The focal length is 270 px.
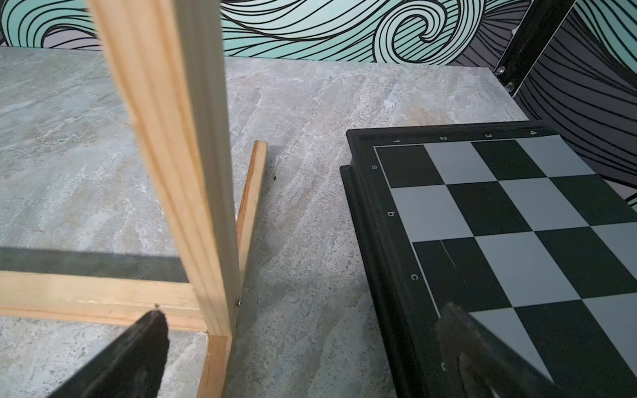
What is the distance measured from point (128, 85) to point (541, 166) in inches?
10.76

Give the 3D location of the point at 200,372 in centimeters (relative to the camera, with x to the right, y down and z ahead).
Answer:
(-6.7, 9.0, 15.3)

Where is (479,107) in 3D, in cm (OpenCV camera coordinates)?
(20.2, -10.9, 36.2)

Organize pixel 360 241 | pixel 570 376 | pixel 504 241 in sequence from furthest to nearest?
1. pixel 360 241
2. pixel 504 241
3. pixel 570 376

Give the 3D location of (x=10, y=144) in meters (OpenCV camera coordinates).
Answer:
(-0.303, -0.050, 0.246)

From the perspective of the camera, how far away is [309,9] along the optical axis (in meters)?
0.385

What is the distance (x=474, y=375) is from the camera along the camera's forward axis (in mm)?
81

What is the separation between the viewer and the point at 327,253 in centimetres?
20.7

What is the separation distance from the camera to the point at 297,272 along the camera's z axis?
19.6 cm

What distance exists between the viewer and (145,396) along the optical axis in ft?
0.263

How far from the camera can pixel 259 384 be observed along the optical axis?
154 mm

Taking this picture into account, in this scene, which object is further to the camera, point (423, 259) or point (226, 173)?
point (423, 259)

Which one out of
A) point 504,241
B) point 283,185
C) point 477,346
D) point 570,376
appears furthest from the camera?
point 283,185

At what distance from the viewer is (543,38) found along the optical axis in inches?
14.19

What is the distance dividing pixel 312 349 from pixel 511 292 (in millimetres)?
114

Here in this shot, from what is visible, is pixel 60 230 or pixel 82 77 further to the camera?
pixel 82 77

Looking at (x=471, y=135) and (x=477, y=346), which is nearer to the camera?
(x=477, y=346)

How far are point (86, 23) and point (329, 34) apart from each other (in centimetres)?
35.1

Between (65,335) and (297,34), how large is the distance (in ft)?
1.357

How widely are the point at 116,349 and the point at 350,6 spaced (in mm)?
443

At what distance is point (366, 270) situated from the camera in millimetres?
198

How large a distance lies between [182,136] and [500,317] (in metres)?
0.167

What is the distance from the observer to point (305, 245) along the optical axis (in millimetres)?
210
